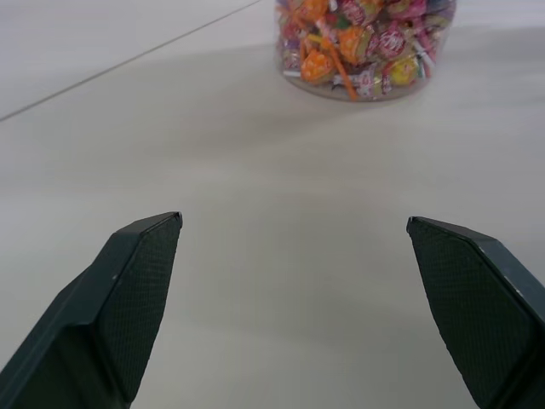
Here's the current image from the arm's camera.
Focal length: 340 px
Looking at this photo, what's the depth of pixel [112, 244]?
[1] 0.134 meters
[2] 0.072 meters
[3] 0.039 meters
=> [2] 0.072 meters
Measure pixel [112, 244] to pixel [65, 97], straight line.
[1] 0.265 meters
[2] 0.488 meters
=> [1] 0.265 meters
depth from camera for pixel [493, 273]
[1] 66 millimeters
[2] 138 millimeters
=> [1] 66 millimeters
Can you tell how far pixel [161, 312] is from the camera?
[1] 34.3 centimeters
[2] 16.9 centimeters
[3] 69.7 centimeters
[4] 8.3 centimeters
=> [4] 8.3 centimeters
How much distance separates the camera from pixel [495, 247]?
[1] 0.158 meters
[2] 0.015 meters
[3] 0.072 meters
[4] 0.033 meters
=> [3] 0.072 meters
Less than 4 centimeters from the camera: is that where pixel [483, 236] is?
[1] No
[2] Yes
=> [1] No
